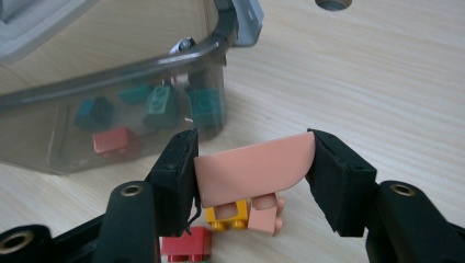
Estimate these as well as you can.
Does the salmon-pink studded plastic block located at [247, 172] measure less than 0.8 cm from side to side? no
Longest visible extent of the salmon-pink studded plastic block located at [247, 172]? 4.6 cm
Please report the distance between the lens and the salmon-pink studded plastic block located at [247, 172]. 8.8 cm
